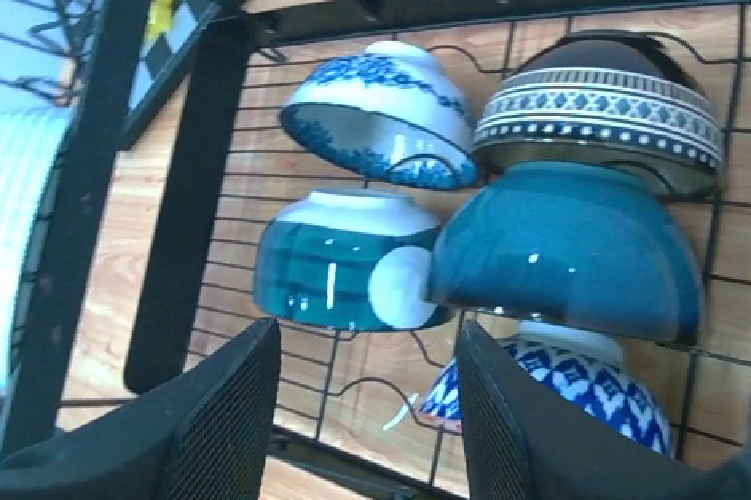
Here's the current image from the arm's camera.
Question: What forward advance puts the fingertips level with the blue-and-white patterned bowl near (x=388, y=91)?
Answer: Projected onto the approach axis, the distance from the fingertips to the blue-and-white patterned bowl near (x=388, y=91) comes to 198 millimetres.

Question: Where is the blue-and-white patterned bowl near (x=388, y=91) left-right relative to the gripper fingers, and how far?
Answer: Taken left-right from the claw, the blue-and-white patterned bowl near (x=388, y=91) is located 2 millimetres right.

